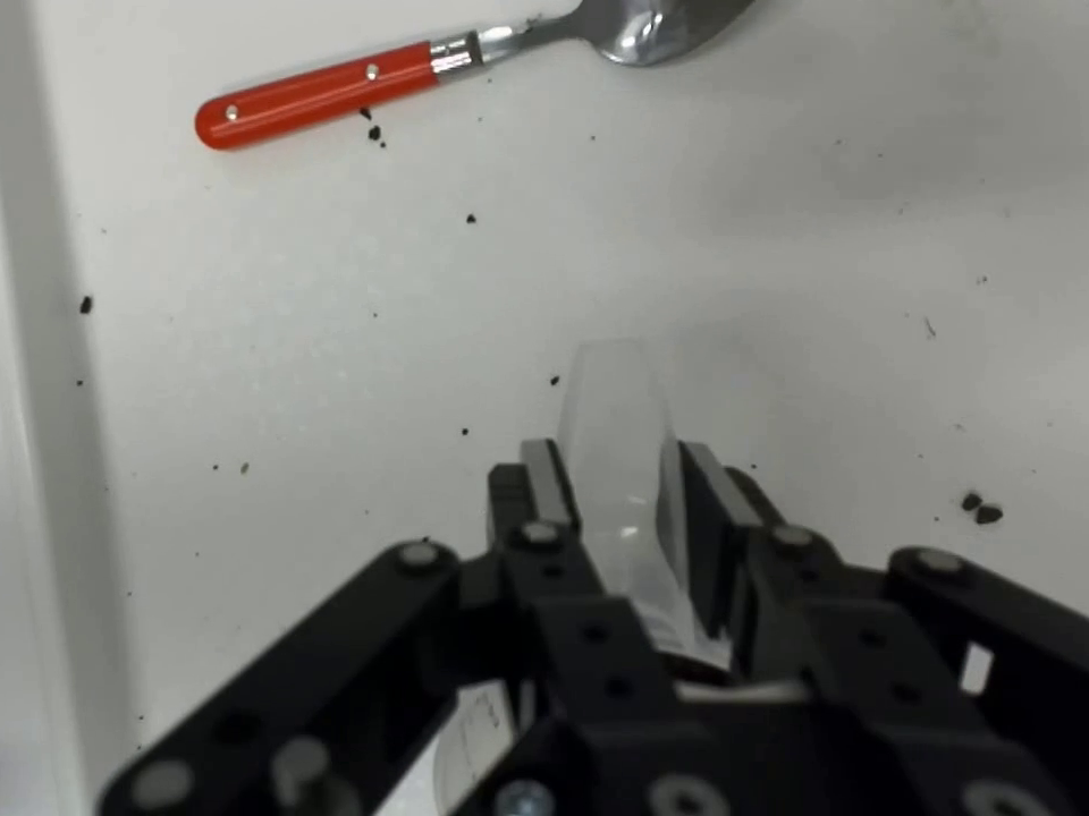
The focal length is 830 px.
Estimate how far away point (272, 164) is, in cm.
28.8
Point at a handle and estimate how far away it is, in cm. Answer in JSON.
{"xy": [273, 109], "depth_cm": 27.6}
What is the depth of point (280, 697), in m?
0.093
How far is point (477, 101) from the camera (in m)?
0.270
